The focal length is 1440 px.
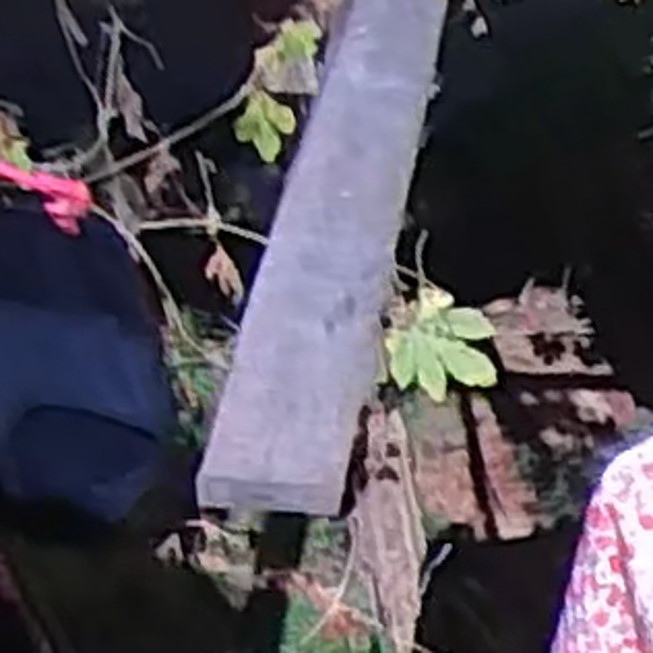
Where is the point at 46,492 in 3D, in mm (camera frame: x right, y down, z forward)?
(-175, 105, 916)

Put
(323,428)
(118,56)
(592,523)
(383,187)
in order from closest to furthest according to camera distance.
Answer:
(323,428) → (383,187) → (592,523) → (118,56)

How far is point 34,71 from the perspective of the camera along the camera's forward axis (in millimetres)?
956

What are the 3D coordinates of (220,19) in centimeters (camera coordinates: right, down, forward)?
(-6.3, -18.5, 90.0)

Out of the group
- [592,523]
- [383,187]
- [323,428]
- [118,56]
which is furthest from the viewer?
[118,56]

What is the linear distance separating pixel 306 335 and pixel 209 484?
7.9 cm

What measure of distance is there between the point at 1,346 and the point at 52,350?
0.031 metres

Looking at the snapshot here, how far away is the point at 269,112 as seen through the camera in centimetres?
90.1

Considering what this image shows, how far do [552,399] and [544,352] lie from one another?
0.587 feet

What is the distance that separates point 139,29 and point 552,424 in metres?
1.714

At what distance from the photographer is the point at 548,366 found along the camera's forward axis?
2.814m

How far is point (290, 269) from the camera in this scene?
1.971 ft

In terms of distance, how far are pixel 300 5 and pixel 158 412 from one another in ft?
0.828

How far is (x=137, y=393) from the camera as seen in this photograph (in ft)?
2.651

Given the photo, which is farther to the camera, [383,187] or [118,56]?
[118,56]

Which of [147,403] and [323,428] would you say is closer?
[323,428]

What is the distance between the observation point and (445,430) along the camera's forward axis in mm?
2475

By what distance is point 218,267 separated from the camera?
1.051 m

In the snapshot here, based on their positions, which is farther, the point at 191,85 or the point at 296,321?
the point at 191,85

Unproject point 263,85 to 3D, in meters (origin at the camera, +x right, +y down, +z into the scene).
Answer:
(-0.038, -0.148, 0.913)

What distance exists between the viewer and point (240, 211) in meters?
0.999

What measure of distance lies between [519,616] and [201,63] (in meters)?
0.962

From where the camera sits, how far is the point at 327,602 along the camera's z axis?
166.6 centimetres
